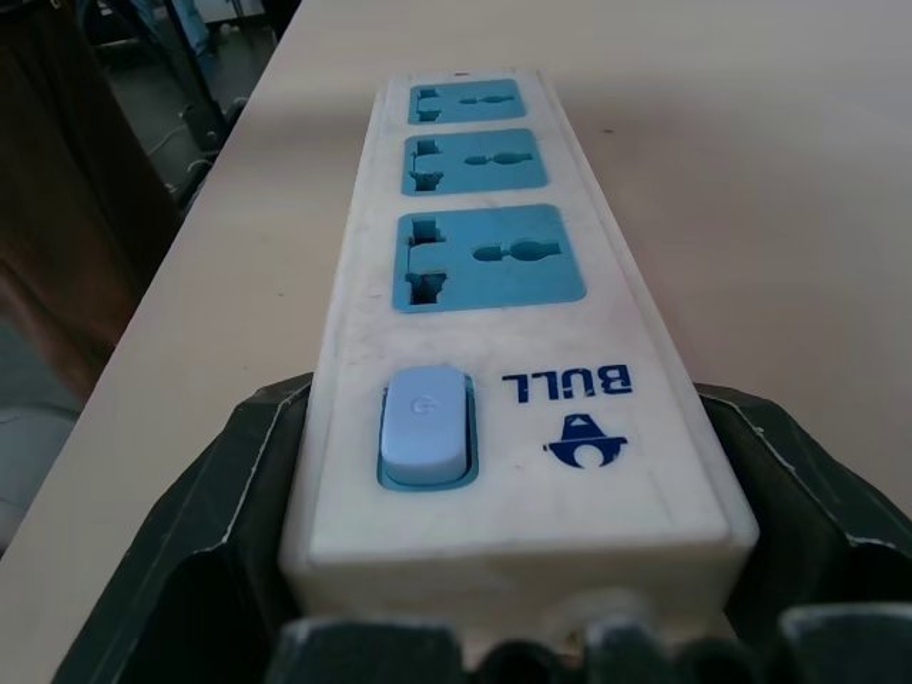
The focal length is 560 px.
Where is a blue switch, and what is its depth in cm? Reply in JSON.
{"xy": [422, 433], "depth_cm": 6.8}
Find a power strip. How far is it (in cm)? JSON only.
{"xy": [546, 473], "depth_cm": 6.7}
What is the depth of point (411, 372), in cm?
7.5
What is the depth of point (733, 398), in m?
0.077
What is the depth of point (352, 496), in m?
0.066
